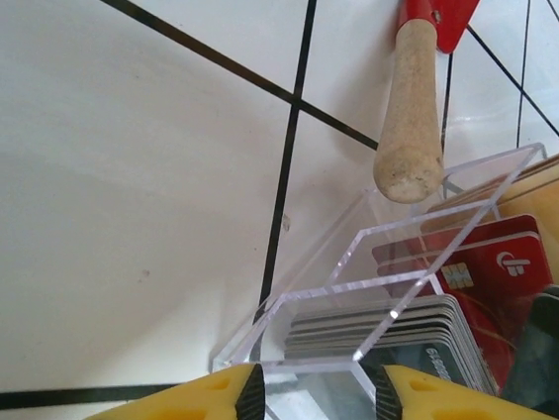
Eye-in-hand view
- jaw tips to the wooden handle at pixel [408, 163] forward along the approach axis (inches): 1.9
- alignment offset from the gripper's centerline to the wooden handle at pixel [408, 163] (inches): 1.1 to the right, 1.6 up
